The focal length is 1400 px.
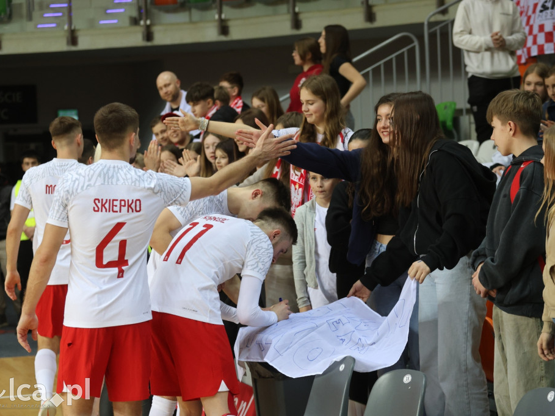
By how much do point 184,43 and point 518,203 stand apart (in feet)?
53.6

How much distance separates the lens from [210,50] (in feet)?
78.6

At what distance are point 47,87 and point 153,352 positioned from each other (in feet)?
73.9

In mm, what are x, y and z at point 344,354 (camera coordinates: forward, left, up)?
(5946, -284, -623)

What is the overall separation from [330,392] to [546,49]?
843 centimetres

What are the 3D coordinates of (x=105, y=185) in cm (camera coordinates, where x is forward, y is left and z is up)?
(591, 73, 10)

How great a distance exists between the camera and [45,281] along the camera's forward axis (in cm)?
622

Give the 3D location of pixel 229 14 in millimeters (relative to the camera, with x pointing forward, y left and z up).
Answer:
(21155, 731, 2939)

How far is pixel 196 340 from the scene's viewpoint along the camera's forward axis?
599 cm

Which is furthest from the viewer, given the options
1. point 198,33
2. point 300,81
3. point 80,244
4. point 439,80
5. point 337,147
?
point 198,33

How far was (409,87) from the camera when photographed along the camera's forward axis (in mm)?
19675

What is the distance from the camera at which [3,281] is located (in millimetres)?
20181

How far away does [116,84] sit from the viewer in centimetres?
2815

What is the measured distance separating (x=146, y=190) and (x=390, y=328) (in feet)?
4.09

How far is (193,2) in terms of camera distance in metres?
21.4

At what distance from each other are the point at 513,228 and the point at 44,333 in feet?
13.4

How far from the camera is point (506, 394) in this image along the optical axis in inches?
242

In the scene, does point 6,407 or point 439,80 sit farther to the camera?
point 439,80

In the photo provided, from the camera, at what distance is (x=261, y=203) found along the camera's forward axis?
7.52 m

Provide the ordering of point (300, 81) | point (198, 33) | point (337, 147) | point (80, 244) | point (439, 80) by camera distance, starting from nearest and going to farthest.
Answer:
point (80, 244)
point (337, 147)
point (300, 81)
point (439, 80)
point (198, 33)

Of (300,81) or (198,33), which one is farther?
(198,33)

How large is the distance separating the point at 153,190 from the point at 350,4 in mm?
14081

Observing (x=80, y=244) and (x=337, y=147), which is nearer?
(x=80, y=244)
